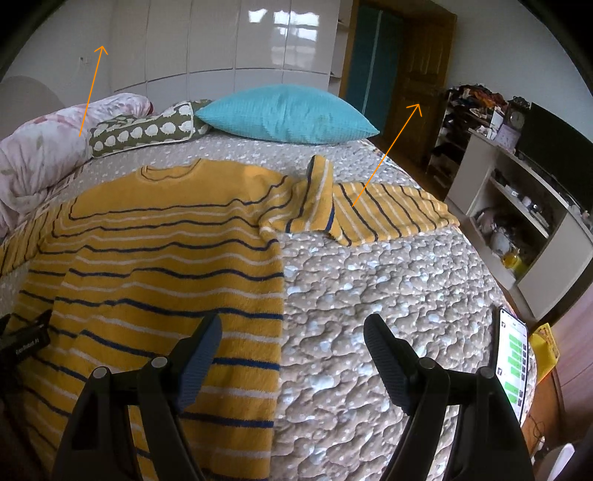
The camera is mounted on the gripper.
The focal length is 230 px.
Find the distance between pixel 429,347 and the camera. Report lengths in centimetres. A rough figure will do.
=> 18
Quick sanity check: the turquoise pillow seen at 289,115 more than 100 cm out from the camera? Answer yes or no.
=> no
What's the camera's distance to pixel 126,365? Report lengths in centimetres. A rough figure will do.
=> 13
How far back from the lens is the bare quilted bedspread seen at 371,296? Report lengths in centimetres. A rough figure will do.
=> 22
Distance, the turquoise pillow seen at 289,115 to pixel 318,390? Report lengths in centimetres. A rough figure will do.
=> 51
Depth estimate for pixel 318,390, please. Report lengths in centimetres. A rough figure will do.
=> 15
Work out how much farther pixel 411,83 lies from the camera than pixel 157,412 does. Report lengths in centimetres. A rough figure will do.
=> 183
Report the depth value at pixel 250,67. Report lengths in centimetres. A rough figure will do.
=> 146
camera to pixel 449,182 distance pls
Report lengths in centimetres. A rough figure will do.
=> 162
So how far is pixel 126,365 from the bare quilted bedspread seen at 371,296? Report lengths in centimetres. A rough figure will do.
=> 23
